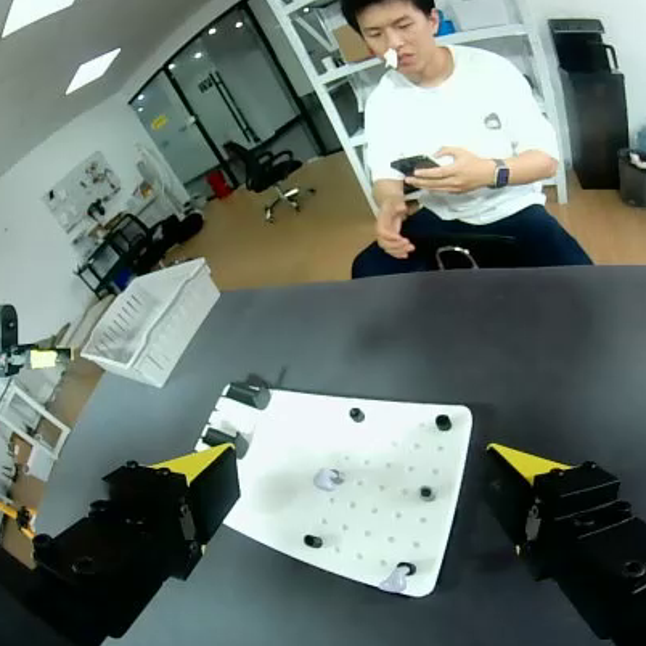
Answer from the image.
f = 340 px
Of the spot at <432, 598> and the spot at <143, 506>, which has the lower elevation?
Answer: The spot at <432, 598> is lower.
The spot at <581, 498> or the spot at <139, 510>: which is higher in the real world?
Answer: It's the spot at <139, 510>.
